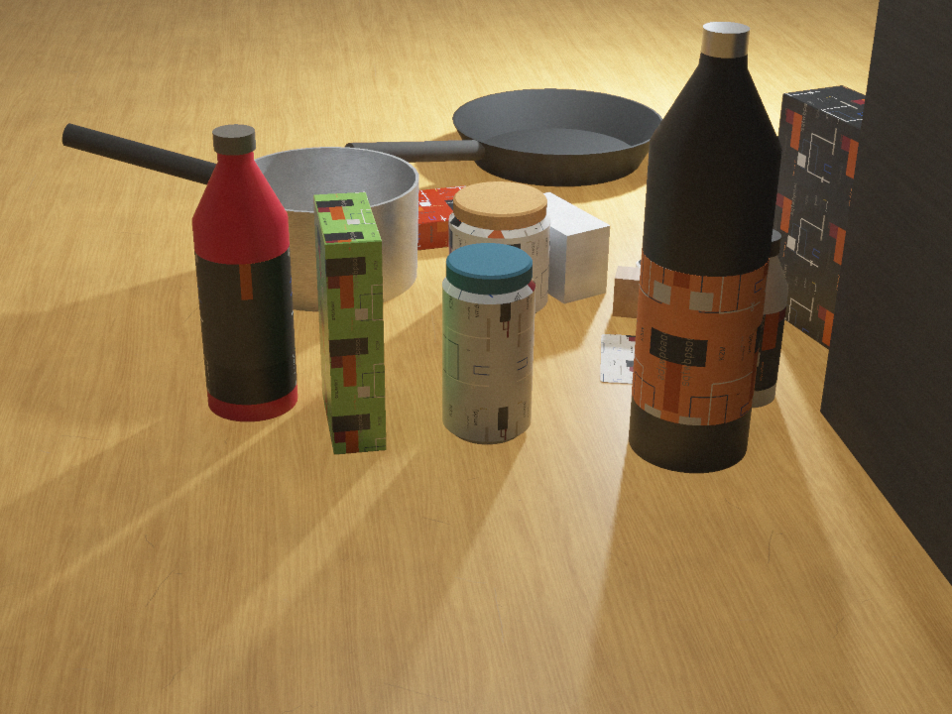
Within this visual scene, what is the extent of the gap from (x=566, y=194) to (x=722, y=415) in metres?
0.559

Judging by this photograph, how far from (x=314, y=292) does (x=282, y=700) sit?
0.505 m

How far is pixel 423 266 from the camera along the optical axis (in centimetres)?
132.4

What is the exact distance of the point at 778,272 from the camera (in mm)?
1050

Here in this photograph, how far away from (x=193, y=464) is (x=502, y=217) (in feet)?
1.114

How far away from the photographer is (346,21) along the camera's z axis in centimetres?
214.2

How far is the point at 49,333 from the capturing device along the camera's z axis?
1190 millimetres

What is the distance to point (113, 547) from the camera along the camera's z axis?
91.5 cm

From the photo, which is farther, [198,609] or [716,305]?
[716,305]

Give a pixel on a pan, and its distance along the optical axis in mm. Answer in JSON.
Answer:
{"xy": [542, 132], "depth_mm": 1667}

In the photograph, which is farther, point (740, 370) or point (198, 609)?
point (740, 370)

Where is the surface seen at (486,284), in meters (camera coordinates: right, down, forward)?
(0.007, -0.051, 0.972)

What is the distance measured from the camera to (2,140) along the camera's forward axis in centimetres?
163.3

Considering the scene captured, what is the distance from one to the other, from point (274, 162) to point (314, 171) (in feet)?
0.141

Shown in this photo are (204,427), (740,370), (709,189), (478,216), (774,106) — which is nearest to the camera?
(709,189)

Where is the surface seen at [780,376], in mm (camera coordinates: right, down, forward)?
(248, 16, 1136)

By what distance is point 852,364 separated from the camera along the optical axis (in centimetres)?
101.9

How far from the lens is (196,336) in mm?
1188
